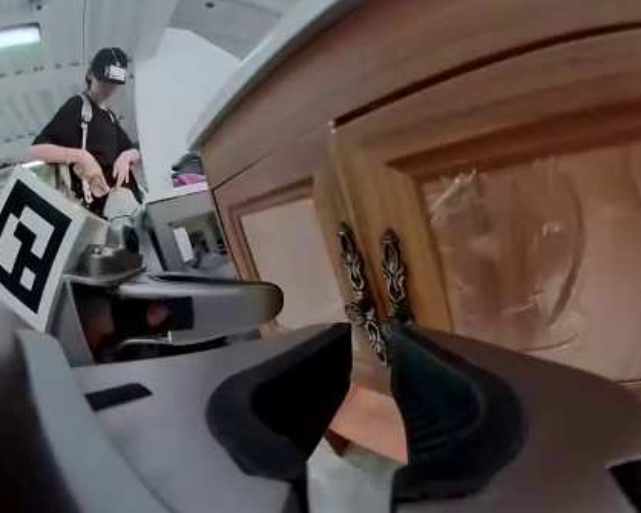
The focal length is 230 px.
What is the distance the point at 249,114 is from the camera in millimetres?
225

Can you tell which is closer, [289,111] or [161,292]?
[161,292]

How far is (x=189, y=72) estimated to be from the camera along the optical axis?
280.4 cm

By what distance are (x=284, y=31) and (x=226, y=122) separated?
15.8cm

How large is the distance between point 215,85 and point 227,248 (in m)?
4.284

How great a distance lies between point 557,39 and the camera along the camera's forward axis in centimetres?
4.2

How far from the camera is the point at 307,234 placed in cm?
23.7

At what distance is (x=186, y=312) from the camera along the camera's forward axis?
129 millimetres

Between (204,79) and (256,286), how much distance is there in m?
4.454

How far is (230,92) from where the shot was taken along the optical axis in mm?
212

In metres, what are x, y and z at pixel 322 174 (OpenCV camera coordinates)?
(0.000, -0.068, 0.187)

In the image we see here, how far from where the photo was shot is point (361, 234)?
0.596ft

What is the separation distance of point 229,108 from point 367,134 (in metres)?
0.192

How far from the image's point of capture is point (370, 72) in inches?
4.73

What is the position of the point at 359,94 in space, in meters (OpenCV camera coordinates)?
(0.023, -0.110, 0.132)

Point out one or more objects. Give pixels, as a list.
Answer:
- person (103, 155)
- handles (394, 268)

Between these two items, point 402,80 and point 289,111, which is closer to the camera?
point 402,80
